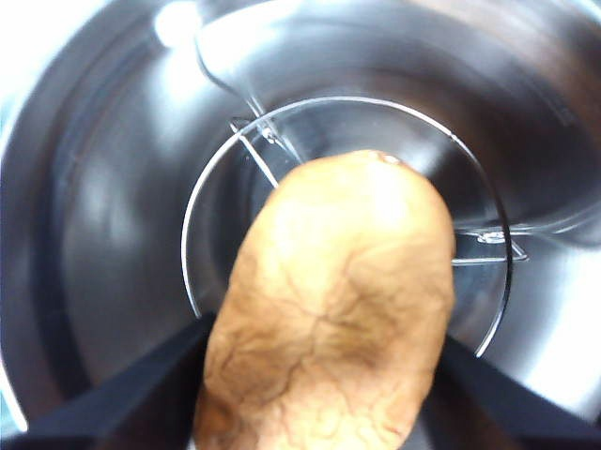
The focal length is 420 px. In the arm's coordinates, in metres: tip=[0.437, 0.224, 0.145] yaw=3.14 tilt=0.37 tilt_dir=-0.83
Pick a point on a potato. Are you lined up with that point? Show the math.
Potato: at (329, 310)
Spot straight below the gripper: (311, 325)
Gap right in the picture ≈ 0.013 m
Gap up in the picture ≈ 0.018 m
Picture right, in the arm's axes = (cos(yaw), sin(yaw)) = (cos(3.14), sin(3.14)) = (-1.000, 0.002)
Picture up, in the arm's axes = (-sin(yaw), cos(yaw)) = (-0.002, -1.000)
Move = gap right · picture right + gap up · picture up = 0.013 · (-1.000, 0.002) + 0.018 · (-0.002, -1.000) = (-0.013, -0.018) m
Goal = tip + move = (0.437, 0.224) + (-0.013, -0.018) = (0.424, 0.206) m
Length of the move = √((-0.013)² + (-0.018)²) = 0.022 m
Lined up (within 0.02 m)? 0.022 ≥ 0.02, so no
